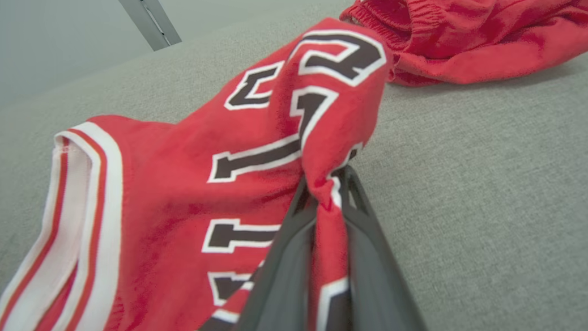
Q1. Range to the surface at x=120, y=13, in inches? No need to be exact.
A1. About 25 in

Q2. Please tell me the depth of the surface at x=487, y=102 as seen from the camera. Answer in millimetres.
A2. About 170 mm

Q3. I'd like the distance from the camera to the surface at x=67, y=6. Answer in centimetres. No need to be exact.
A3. About 61 cm

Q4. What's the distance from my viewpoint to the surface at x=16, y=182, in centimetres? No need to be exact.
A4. About 25 cm

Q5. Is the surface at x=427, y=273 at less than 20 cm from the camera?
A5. Yes

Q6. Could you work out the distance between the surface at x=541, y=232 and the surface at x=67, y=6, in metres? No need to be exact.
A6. About 0.86 m

